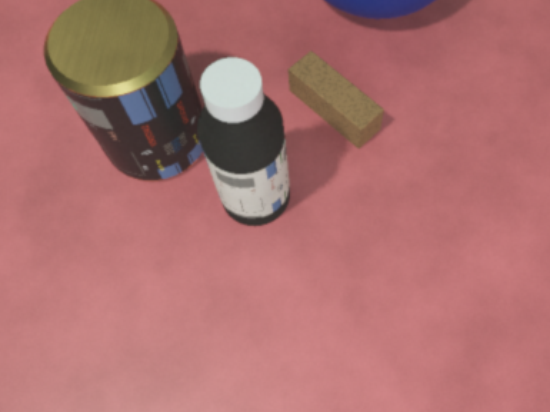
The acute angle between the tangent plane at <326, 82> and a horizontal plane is 0°.
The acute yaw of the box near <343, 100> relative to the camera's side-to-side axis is 46°.
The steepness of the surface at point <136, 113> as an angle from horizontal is 90°.
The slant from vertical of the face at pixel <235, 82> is 90°.
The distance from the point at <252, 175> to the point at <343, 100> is 4 in.
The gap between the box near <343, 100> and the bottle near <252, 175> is 2 in.
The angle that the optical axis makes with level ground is 66°.
